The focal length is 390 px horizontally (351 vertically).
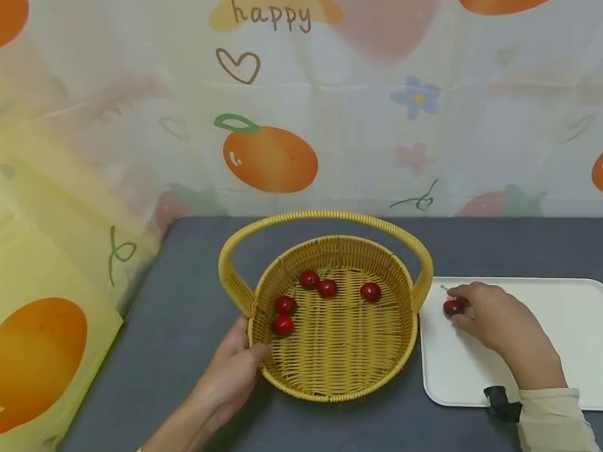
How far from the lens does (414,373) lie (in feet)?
1.693

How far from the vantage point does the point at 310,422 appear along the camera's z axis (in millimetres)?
503

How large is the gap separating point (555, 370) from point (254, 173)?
555mm

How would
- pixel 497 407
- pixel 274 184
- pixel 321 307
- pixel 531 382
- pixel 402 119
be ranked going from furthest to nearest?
pixel 274 184, pixel 321 307, pixel 402 119, pixel 497 407, pixel 531 382

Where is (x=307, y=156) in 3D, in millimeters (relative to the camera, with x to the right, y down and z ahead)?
(12, -129, 653)

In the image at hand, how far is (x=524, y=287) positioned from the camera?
1.821 ft

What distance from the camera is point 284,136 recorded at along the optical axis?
2.049 feet

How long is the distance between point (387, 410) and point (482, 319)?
0.600ft

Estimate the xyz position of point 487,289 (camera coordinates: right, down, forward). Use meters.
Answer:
(0.242, 0.093, 0.474)

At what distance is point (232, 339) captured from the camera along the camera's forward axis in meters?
0.488

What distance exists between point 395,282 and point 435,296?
68 mm

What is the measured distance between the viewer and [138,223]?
2.393 feet

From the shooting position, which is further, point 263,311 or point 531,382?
point 263,311

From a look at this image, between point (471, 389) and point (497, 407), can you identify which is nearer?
point (497, 407)

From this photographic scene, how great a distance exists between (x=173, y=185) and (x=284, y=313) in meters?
0.356

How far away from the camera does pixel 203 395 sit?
1.408 feet

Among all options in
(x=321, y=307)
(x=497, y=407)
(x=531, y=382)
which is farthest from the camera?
(x=321, y=307)

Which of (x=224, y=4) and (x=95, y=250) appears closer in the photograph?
(x=224, y=4)

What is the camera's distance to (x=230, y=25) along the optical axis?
1.590 ft

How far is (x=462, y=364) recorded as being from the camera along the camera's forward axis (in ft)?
1.665

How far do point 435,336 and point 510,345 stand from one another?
6.07 inches

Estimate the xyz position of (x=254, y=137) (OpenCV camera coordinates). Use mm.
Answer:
(-71, -155, 630)

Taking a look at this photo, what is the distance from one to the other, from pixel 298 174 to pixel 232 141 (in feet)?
0.407
